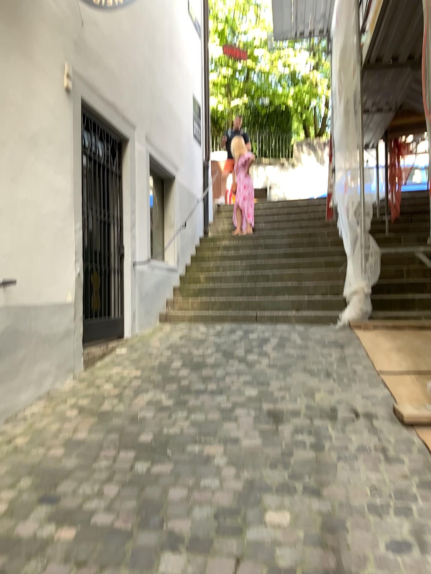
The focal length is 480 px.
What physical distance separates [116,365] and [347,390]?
196 cm

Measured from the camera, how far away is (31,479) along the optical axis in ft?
7.34

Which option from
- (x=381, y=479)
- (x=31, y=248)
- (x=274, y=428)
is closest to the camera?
(x=381, y=479)

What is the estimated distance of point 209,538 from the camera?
1.76 metres

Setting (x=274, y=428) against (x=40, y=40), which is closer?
(x=274, y=428)

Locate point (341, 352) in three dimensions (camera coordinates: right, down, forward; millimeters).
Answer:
(1080, 578, 4141)

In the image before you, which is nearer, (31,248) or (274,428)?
(274,428)

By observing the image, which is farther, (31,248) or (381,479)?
(31,248)

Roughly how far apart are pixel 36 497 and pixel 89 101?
332cm

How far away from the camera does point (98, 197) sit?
4430mm

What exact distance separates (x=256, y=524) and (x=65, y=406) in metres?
1.77

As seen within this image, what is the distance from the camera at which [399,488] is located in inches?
78.8

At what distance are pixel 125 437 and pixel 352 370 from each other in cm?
184

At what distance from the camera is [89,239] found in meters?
4.30

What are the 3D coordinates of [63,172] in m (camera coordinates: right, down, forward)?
(-1.19, -0.87, 3.70)

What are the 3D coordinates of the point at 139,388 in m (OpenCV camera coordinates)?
(-0.56, 0.74, 3.47)

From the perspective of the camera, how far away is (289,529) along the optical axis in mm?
1776

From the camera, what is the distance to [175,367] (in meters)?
3.94

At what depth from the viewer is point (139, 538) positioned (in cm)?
178

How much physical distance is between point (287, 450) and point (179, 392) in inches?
44.4

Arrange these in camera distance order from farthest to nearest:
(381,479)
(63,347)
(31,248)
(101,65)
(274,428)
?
(101,65)
(63,347)
(31,248)
(274,428)
(381,479)

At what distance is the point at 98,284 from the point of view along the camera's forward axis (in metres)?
4.48

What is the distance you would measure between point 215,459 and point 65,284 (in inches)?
78.8
